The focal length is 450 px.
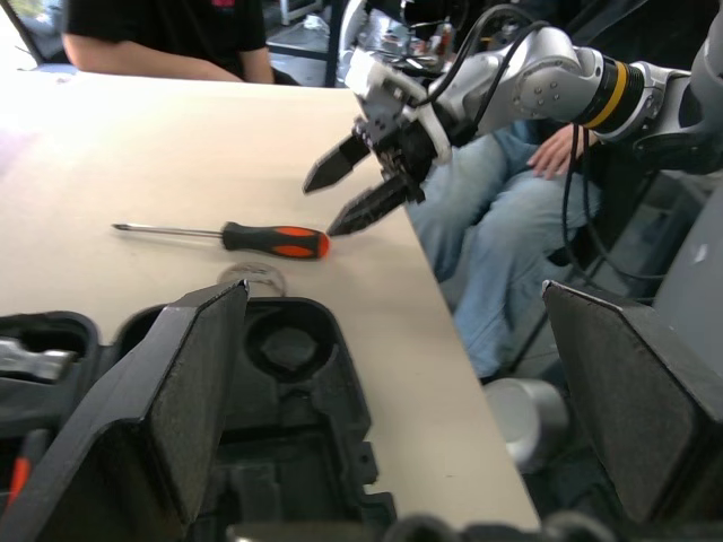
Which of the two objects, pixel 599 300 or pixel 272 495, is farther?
pixel 272 495

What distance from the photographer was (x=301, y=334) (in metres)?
0.30

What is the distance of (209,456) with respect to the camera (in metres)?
0.08

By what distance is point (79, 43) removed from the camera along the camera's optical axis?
837 mm

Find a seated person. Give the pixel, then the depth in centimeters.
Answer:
(497, 248), 89.8 centimeters

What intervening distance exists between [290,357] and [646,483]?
0.787 ft

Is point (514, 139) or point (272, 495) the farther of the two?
point (514, 139)

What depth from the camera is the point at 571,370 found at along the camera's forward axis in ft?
0.30

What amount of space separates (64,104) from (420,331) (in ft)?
1.72

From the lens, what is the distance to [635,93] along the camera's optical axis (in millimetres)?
361

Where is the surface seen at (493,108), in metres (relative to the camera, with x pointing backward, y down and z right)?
(-0.357, -0.131, 0.105)

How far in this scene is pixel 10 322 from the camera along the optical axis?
10.55 inches

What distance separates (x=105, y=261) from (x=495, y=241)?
28.47 inches

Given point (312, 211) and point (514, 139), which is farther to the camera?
point (514, 139)

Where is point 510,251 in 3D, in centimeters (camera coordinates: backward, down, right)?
(-88.7, -4.1, 29.4)

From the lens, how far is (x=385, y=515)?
215mm

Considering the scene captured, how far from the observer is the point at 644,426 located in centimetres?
6.9

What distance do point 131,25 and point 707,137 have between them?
0.95 metres
